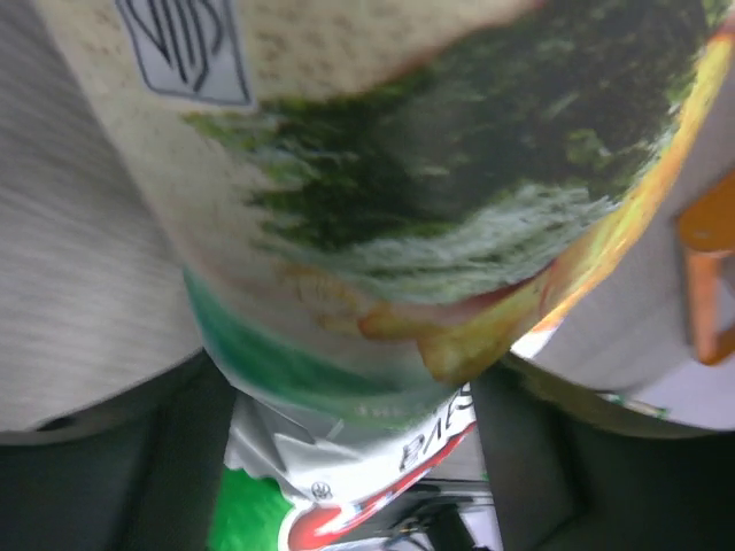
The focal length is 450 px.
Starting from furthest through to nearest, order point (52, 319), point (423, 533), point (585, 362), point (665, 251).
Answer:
1. point (423, 533)
2. point (585, 362)
3. point (665, 251)
4. point (52, 319)

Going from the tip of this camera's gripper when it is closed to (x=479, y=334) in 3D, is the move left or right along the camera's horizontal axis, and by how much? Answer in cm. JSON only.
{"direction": "right", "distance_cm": 2.4}

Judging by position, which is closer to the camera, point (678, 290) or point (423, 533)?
point (678, 290)

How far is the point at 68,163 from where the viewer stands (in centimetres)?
12.1

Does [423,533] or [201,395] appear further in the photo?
[423,533]

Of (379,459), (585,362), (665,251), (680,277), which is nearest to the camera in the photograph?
(379,459)

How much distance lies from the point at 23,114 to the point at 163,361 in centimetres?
11.2

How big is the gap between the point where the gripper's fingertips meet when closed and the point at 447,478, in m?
0.504

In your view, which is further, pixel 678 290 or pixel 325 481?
pixel 678 290

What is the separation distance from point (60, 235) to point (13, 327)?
4.1 centimetres

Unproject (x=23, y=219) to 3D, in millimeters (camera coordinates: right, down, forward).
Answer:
(-98, -17, 126)

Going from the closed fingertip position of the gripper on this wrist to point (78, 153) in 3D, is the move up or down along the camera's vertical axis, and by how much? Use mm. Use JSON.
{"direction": "up", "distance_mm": 52}

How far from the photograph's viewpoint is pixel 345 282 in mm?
64

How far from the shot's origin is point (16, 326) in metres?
0.149

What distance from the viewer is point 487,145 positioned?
0.184 ft

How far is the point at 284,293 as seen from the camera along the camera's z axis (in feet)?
0.215

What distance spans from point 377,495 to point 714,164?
30.9 centimetres

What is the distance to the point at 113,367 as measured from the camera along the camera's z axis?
0.182 meters

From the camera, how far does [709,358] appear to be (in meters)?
0.667

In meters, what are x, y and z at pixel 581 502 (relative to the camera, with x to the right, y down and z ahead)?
(0.035, 0.037, 0.073)

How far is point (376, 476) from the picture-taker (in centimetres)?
13.0

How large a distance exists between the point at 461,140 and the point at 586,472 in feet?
0.182

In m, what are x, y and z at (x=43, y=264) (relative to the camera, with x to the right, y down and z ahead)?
(-0.101, -0.004, 0.138)

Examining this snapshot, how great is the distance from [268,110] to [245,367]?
0.049 m

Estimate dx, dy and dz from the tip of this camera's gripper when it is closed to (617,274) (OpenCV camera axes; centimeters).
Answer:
(19.9, -2.1, 20.4)

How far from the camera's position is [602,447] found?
2.61 inches

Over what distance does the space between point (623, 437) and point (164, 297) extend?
155 mm
